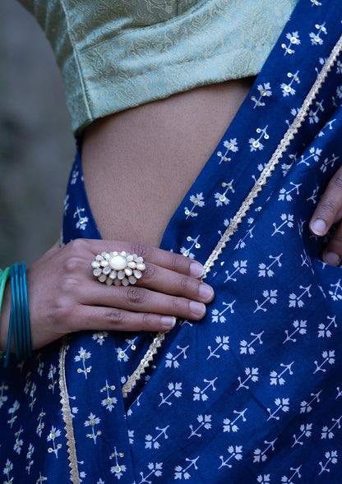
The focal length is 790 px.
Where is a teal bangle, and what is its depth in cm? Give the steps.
Location: (19, 314)
Edges: (16, 262), (20, 360)
Size in the image = √((20 - 16)² + (360 - 262)²) = 98 px
Real size ≈ 6.7 cm
Distance from the camera = focal length × real size / size in the image = 790 × 6.7 / 98 = 54.0 cm
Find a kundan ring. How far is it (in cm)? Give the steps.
Location: (117, 268)
Edges: (91, 266), (144, 269)
Size in the image = √((144 - 91)² + (269 - 266)²) = 53 px
Real size ≈ 3.4 cm
Distance from the camera = focal length × real size / size in the image = 790 × 3.4 / 53 = 50.7 cm
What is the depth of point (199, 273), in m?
0.51
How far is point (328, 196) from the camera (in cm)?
52.0
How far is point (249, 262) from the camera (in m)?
0.50
